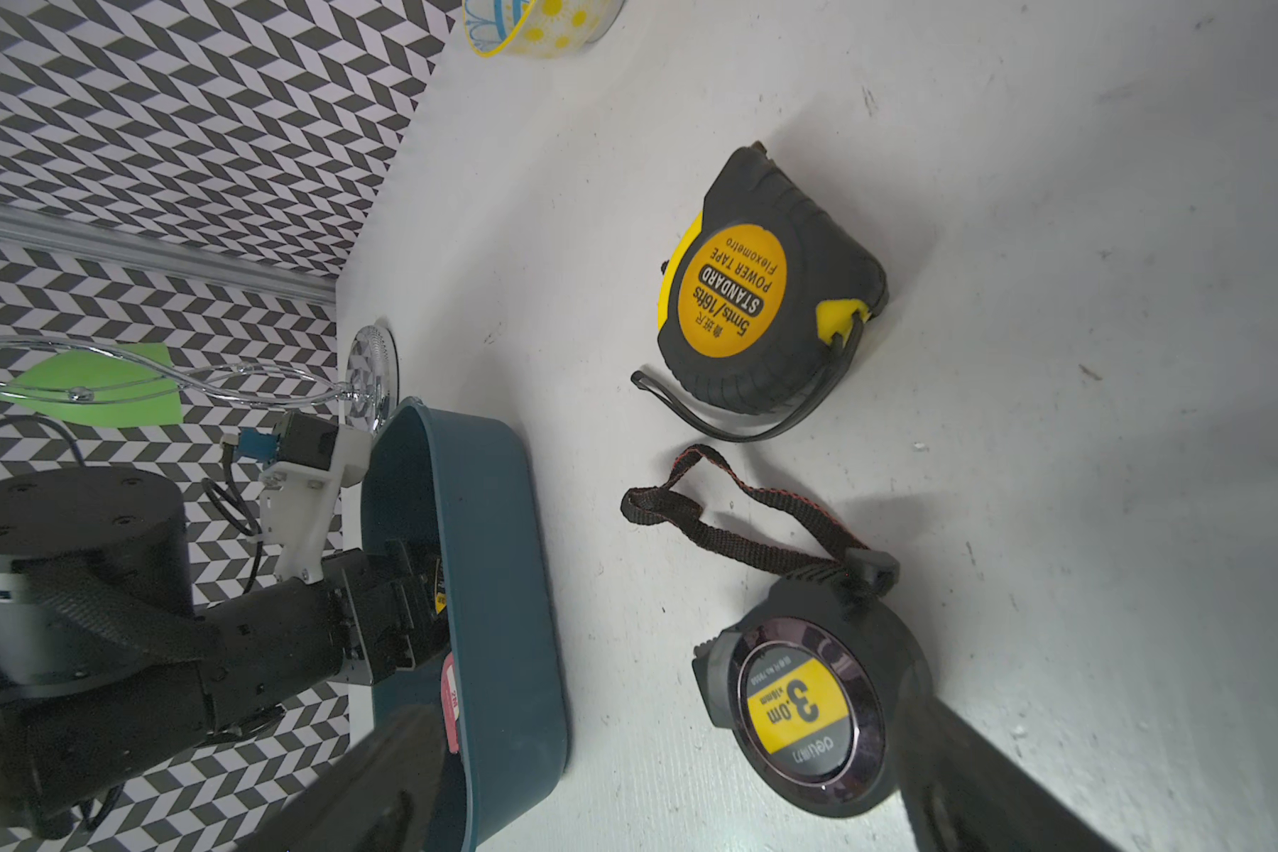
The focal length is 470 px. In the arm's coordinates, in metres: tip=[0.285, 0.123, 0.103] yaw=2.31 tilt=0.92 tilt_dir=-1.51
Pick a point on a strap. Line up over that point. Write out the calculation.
Strap: at (650, 507)
Going straight down, the gripper lands at: (780, 644)
Gap right in the image: about -0.062 m
Gap up in the image: about 0.033 m
Image right, in the arm's axes = (cos(yaw), sin(yaw)) = (cos(2.31), sin(2.31)) = (-0.674, 0.739)
Image up, in the arm's axes = (-sin(yaw), cos(yaw)) = (-0.739, -0.674)
Move = gap right * image right + gap up * image up = -0.062 * (-0.674, 0.739) + 0.033 * (-0.739, -0.674) = (0.017, -0.068) m
New position = tip + move = (0.285, 0.123) + (0.017, -0.068) = (0.302, 0.055) m
Distance to move = sqrt(0.017^2 + (-0.068)^2) = 0.070 m
Lined up already (within 0.02 m)? 0.070 >= 0.02, so no
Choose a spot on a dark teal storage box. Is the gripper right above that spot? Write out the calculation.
Dark teal storage box: at (446, 483)
Going straight down, the gripper lands at: (780, 644)
Gap right in the image: about -0.178 m
Gap up in the image: about 0.039 m
Image right, in the arm's axes = (cos(yaw), sin(yaw)) = (cos(2.31), sin(2.31)) = (-0.674, 0.739)
Image up, in the arm's axes = (-sin(yaw), cos(yaw)) = (-0.739, -0.674)
Move = gap right * image right + gap up * image up = -0.178 * (-0.674, 0.739) + 0.039 * (-0.739, -0.674) = (0.091, -0.158) m
New position = tip + move = (0.285, 0.123) + (0.091, -0.158) = (0.376, -0.035) m
Distance to move = sqrt(0.091^2 + (-0.158)^2) = 0.182 m
Lined up (within 0.02 m)? 0.182 >= 0.02, so no
